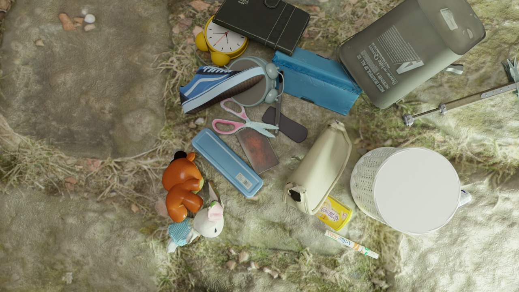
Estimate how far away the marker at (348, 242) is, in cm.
94.7
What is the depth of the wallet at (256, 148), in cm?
95.1
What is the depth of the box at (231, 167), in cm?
94.3
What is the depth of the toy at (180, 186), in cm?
89.8
